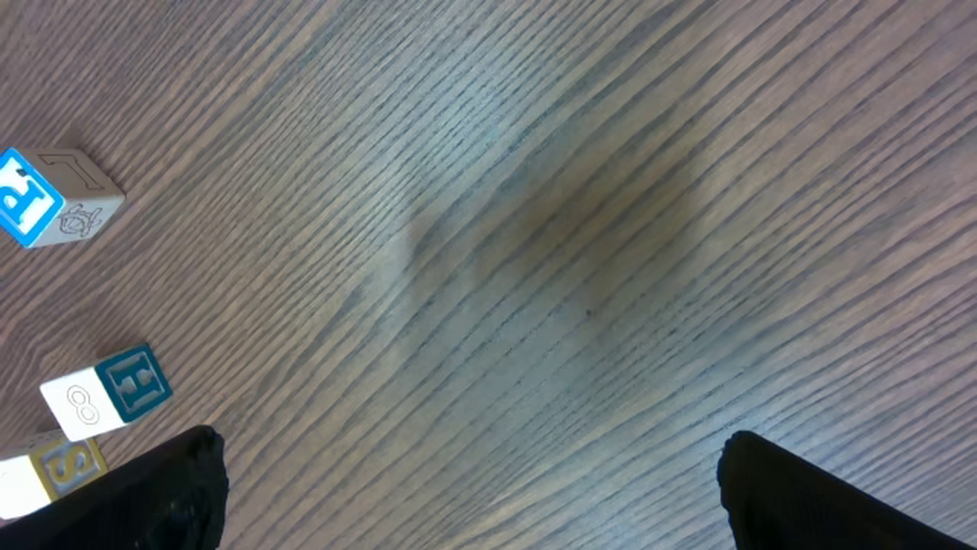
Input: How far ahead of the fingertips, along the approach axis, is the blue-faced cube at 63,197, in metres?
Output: 0.125 metres
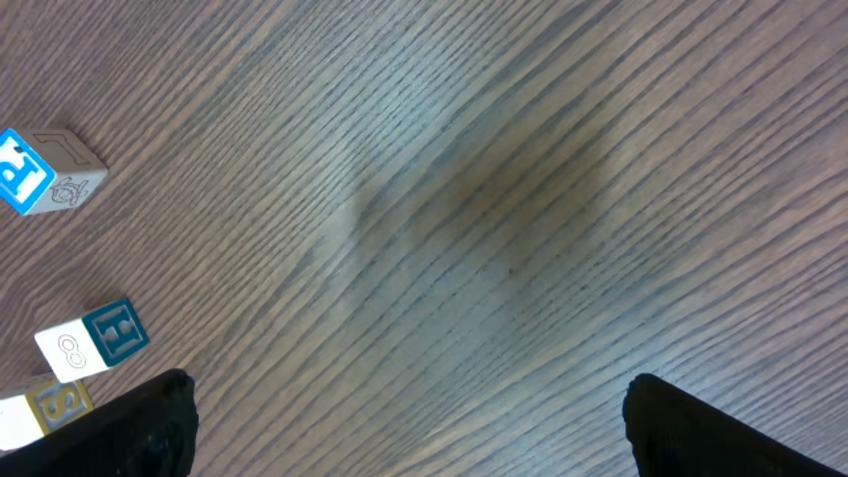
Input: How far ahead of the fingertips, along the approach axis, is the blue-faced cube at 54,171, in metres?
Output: 0.125 metres
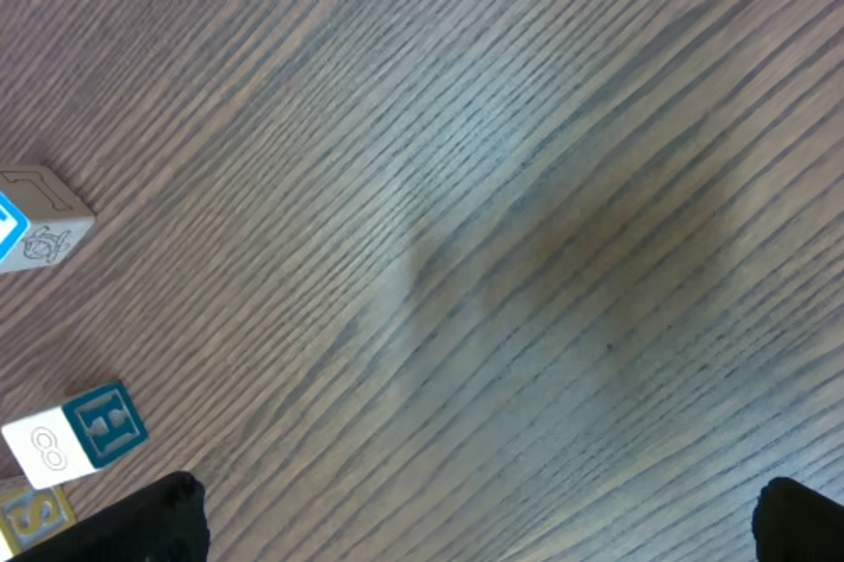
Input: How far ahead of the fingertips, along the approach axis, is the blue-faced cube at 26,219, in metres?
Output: 0.125 metres
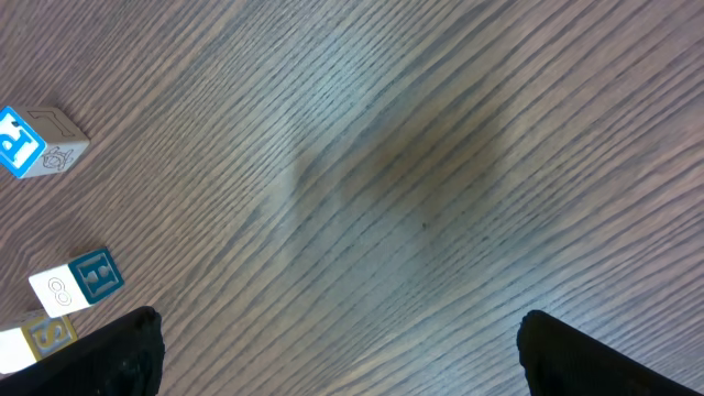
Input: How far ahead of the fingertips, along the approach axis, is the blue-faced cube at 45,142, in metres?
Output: 0.125 metres
